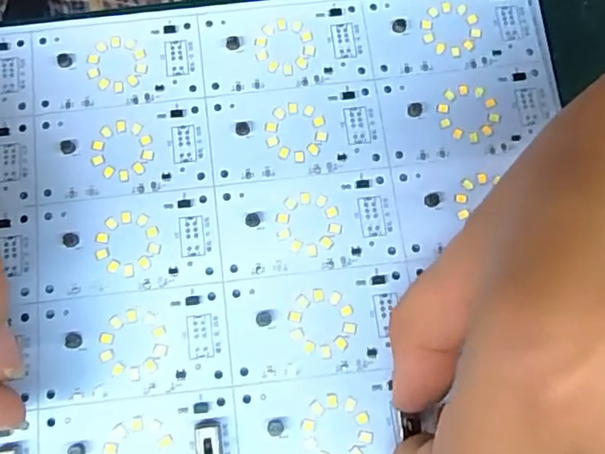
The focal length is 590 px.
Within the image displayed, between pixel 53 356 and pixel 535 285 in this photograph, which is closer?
pixel 535 285

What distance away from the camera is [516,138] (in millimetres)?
206

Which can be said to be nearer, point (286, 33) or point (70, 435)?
point (70, 435)

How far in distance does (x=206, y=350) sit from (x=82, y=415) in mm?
42

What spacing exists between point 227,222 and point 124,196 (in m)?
0.036

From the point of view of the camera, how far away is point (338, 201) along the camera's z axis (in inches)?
7.85

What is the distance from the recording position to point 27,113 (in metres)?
0.195

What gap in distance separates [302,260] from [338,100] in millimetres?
57

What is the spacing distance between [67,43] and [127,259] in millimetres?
81

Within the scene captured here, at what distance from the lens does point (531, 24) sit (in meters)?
0.213

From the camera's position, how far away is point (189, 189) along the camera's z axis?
0.196 m

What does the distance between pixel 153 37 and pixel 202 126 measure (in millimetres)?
38

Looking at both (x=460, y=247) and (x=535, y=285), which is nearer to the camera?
(x=535, y=285)

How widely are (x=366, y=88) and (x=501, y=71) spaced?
4.8cm

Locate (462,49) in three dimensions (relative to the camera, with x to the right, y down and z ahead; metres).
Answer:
(0.057, -0.064, 0.210)

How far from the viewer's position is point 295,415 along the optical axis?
187 mm

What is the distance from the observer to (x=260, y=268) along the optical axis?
19.4 centimetres

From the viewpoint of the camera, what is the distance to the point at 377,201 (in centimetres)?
20.0

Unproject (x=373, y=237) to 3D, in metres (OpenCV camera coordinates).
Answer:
(0.023, 0.003, 0.199)

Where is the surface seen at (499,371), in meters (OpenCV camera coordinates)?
(0.035, 0.026, 0.114)

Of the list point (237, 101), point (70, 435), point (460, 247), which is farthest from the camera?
point (237, 101)

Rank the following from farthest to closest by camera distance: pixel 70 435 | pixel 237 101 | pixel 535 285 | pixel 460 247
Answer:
1. pixel 237 101
2. pixel 70 435
3. pixel 460 247
4. pixel 535 285

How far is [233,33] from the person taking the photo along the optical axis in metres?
0.205
